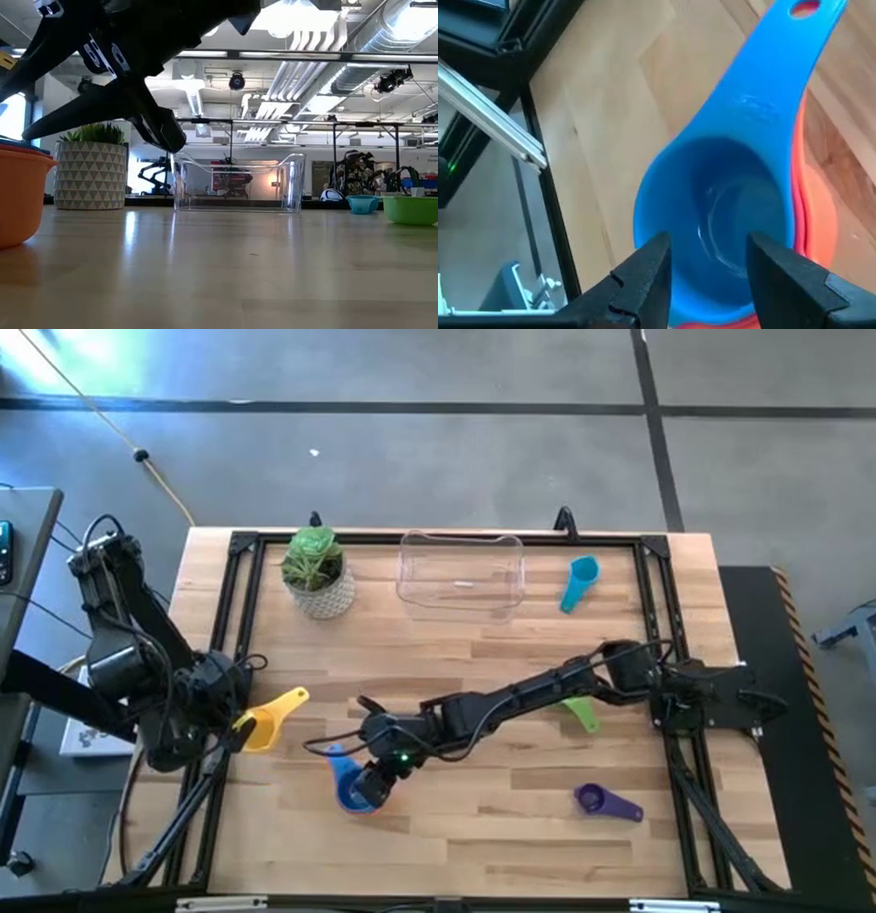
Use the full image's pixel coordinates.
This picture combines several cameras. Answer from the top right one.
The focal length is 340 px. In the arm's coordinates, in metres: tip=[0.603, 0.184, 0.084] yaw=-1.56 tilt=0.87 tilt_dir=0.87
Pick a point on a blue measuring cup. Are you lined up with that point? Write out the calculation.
Blue measuring cup: at (721, 222)
Where the gripper would land if lowered vertically: (806, 242)
Error right in the image ~ -0.022 m
Error up in the image ~ 0.009 m
Image right, in the arm's axes = (cos(yaw), sin(yaw)) = (cos(-1.56), sin(-1.56)) = (0.011, -1.000)
Image up, in the arm's axes = (-sin(yaw), cos(yaw)) = (1.000, 0.011)
Move = error right * image right + error up * image up = -0.022 * (0.011, -1.000) + 0.009 * (1.000, 0.011) = (0.009, 0.022) m
Target = tip + move = (0.603, 0.184) + (0.009, 0.022) = (0.612, 0.206) m
Length of the move = sqrt(0.009**2 + 0.022**2) = 0.024 m
Lined up (within 0.02 m)? 0.024 >= 0.02, so no
